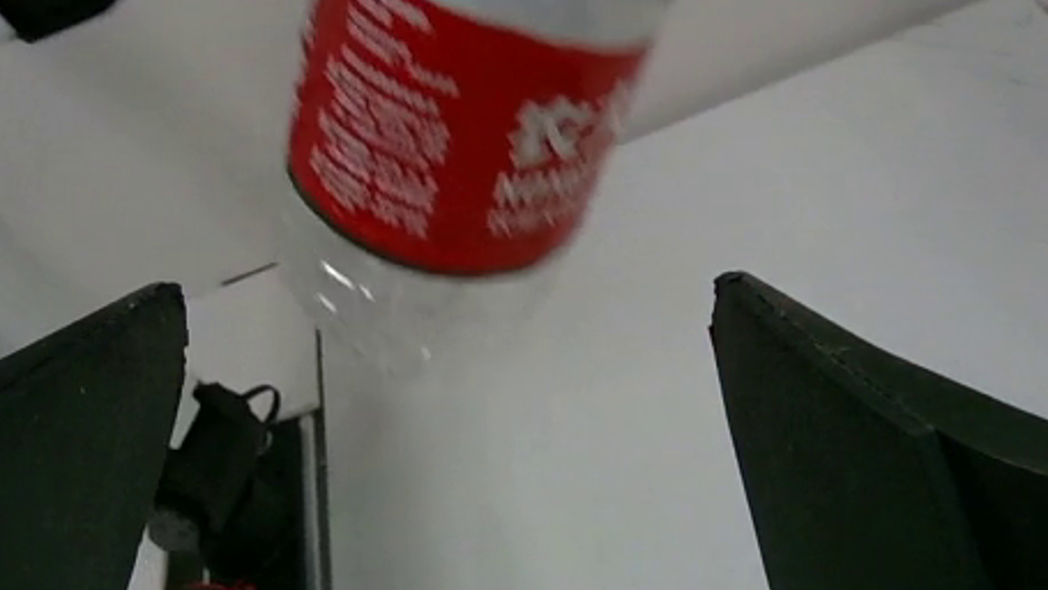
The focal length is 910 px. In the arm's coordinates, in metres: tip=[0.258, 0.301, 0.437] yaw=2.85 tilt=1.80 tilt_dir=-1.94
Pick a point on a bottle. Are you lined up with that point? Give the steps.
Bottle: pixel (512, 12)
Going straight down, the gripper lands: below the picture
Gap right in the picture ~ 0.023 m
Gap up in the picture ~ 0.011 m
Picture right, in the arm's axes = (cos(yaw), sin(yaw)) = (cos(2.85), sin(2.85)) = (-0.958, 0.287)
Picture up, in the arm's axes = (-sin(yaw), cos(yaw)) = (-0.287, -0.958)
Move = gap right * picture right + gap up * picture up = 0.023 * (-0.958, 0.287) + 0.011 * (-0.287, -0.958) = (-0.025, -0.004) m
Target = tip + move = (0.258, 0.301) + (-0.025, -0.004) = (0.233, 0.297) m
Length of the move = sqrt((-0.025)**2 + (-0.004)**2) = 0.025 m
Lined up (within 0.02 m)? 0.025 >= 0.02, so no
